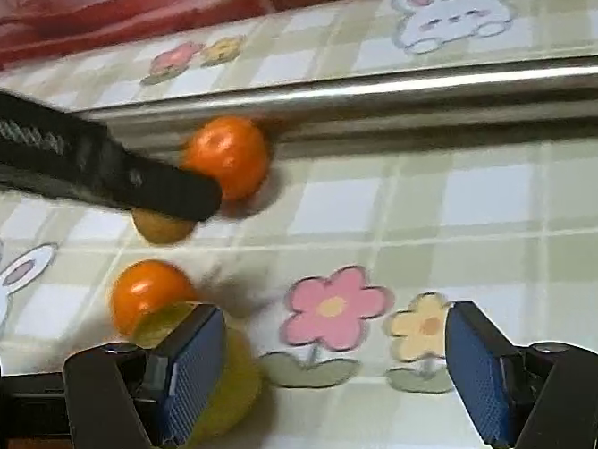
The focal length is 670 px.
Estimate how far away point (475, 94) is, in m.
0.281
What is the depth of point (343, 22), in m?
0.432
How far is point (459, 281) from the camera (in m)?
0.238
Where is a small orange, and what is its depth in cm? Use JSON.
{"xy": [228, 150], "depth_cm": 30.5}
